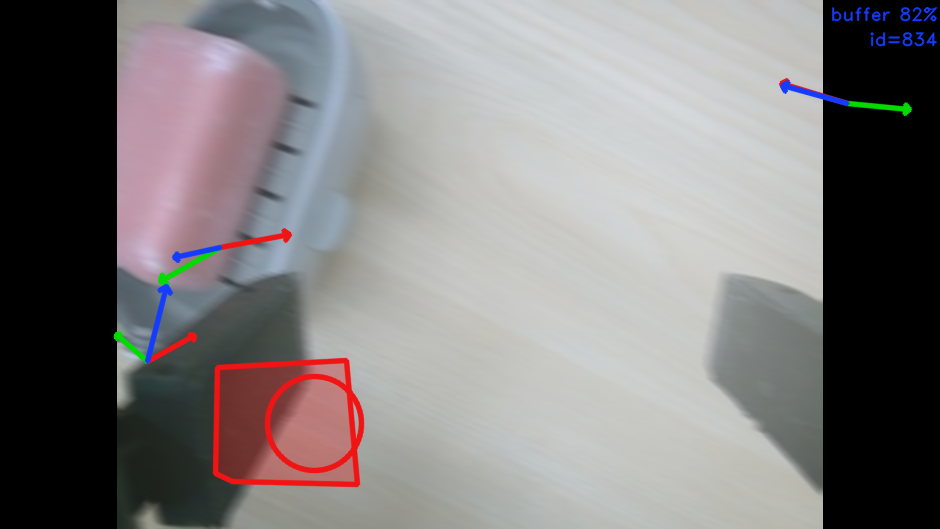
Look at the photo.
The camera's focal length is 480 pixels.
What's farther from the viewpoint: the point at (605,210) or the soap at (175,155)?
I'd go with the point at (605,210).
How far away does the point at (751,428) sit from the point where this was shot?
Around 21.1 cm.
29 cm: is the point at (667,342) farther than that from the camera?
No
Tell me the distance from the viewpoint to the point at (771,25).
Roughly 20.1 cm.
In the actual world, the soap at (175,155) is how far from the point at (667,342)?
It's about 19.7 cm.
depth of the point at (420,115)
Depth: 20.1 cm.
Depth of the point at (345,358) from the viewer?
About 20.6 cm.
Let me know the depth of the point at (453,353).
Maybe 20.7 cm.
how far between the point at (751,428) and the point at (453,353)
They're about 13.5 cm apart.
